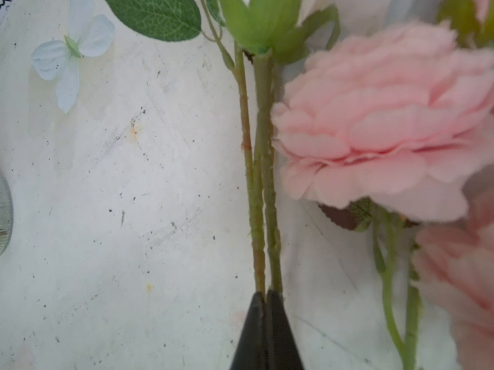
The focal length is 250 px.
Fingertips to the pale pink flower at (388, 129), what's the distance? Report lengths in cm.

That's about 7.2 centimetres.

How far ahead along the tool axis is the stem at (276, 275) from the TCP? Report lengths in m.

Looks like 0.024 metres.

